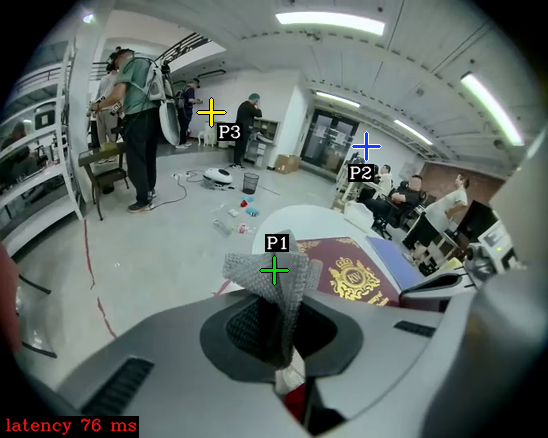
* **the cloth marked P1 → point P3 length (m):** 4.7
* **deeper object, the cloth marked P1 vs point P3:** point P3
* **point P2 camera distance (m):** 3.6
